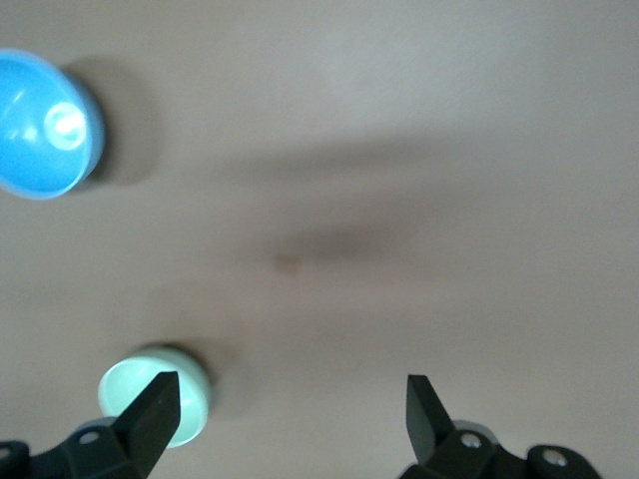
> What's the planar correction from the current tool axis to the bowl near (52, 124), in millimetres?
Go 276 mm left and 156 mm up.
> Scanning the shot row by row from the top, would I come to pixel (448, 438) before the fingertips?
No.
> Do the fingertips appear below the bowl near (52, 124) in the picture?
Yes.
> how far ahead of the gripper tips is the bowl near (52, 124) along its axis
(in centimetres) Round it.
Something like 27 cm.
